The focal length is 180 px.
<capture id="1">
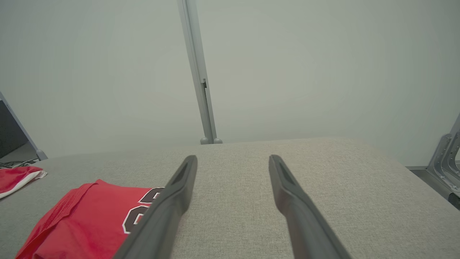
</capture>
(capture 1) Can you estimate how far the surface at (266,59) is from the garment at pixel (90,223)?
Roughly 26.4 inches
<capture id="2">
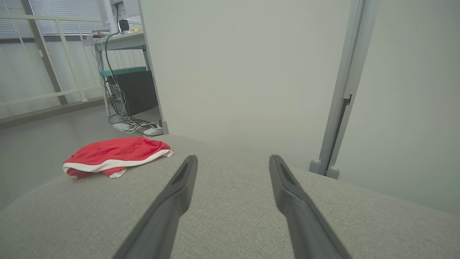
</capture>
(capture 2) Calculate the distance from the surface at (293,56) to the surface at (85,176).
Roughly 28.3 inches
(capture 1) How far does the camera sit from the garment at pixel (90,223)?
Roughly 9.8 inches
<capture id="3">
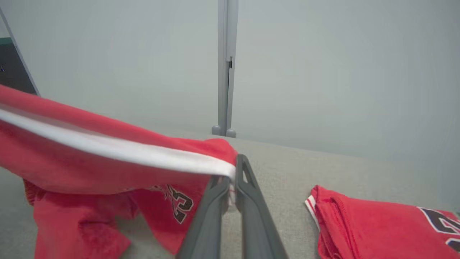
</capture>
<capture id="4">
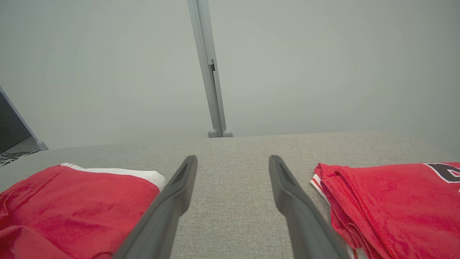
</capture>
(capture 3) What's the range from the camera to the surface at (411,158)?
Roughly 23.4 inches
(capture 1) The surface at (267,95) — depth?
Roughly 27.9 inches
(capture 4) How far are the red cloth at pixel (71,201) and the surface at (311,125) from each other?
Roughly 27.0 inches
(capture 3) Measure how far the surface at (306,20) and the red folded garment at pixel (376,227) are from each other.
Roughly 21.0 inches
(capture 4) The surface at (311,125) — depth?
Roughly 26.0 inches
